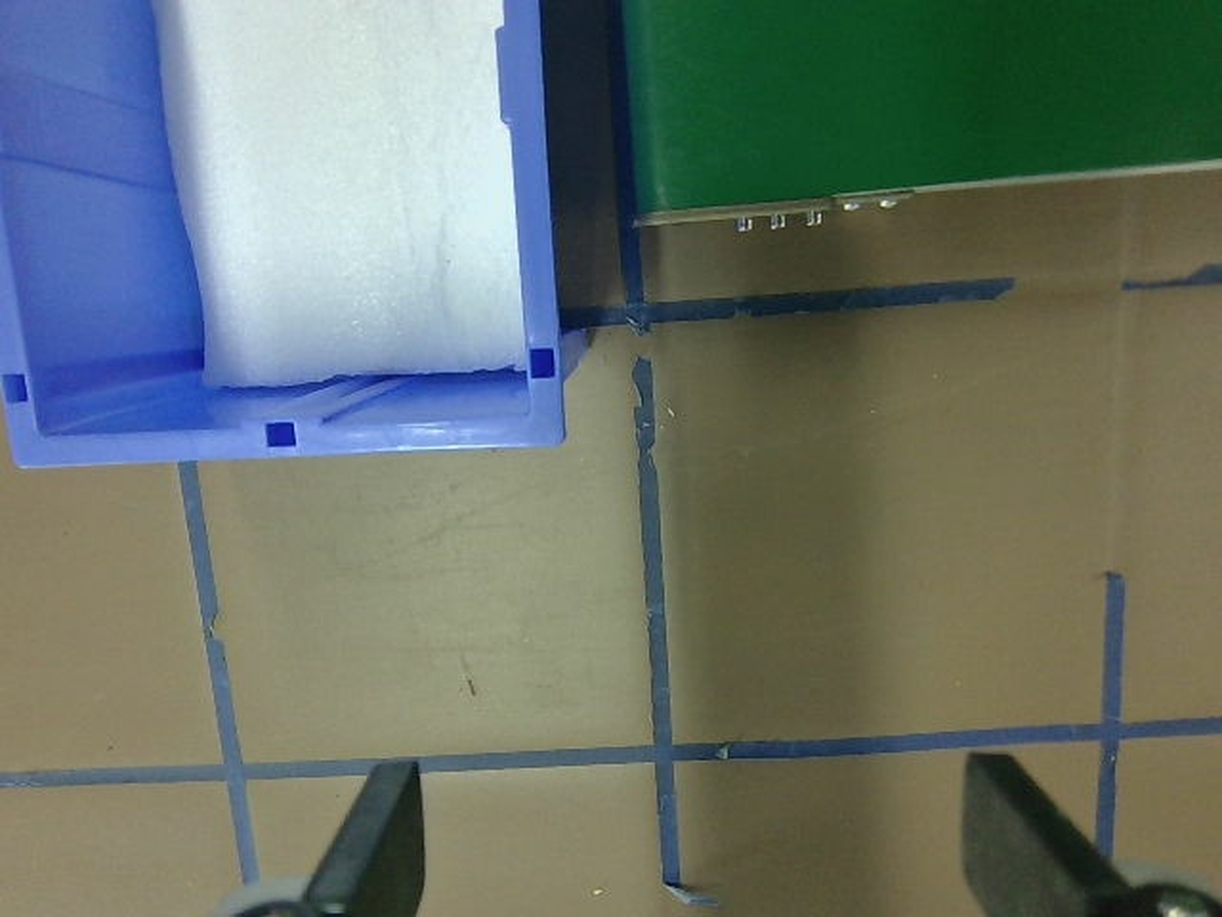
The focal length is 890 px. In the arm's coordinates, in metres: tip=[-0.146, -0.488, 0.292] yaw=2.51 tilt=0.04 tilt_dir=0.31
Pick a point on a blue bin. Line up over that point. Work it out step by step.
Blue bin: at (100, 291)
Spot straight below the gripper: (658, 487)
Offset right in the picture ≈ -0.223 m
Offset up in the picture ≈ 0.101 m
Picture right, in the arm's axes = (cos(yaw), sin(yaw)) = (cos(2.51), sin(2.51)) = (-0.807, 0.590)
Picture up, in the arm's axes = (-sin(yaw), cos(yaw)) = (-0.590, -0.807)
Move = offset right * picture right + offset up * picture up = -0.223 * (-0.807, 0.590) + 0.101 * (-0.590, -0.807) = (0.120, -0.213) m
New position = tip + move = (-0.146, -0.488) + (0.120, -0.213) = (-0.026, -0.701) m
Length of the move = sqrt(0.120^2 + (-0.213)^2) = 0.244 m
Lined up before the move (within 0.02 m)? 0.244 >= 0.02, so no
